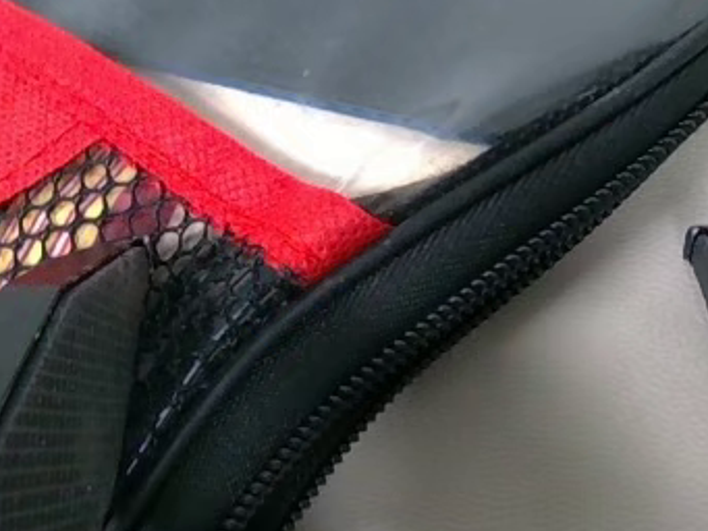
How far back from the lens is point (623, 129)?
89 mm

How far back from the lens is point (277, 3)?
116 mm

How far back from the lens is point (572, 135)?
88 mm

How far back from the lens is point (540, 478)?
102 mm

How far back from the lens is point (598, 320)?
106 mm

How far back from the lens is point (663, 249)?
107 mm

